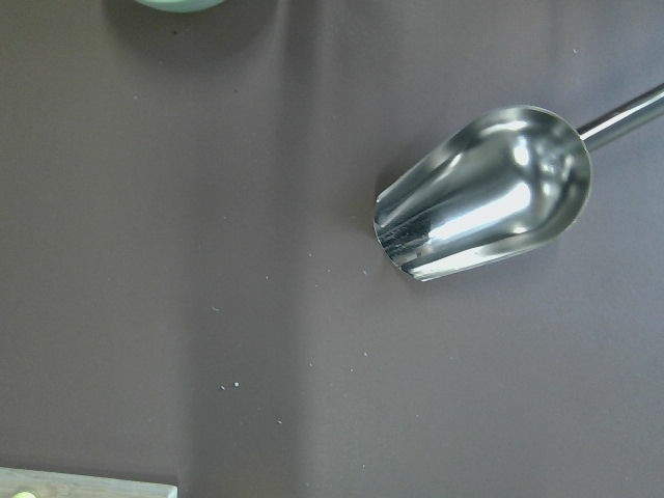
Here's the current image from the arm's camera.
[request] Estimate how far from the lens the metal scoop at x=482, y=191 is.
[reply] Looks like 33.8 centimeters.
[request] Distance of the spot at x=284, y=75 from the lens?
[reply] The spot at x=284, y=75 sits about 36.4 centimeters away.
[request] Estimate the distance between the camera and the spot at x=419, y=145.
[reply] The depth is 36.0 centimeters.
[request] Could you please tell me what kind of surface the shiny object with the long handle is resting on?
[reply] A plain dark grey-brown surface
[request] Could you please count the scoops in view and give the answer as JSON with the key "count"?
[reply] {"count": 1}
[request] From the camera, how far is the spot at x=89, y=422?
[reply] That's 37.9 centimeters.
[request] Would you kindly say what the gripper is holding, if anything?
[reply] Nothing that can be seen
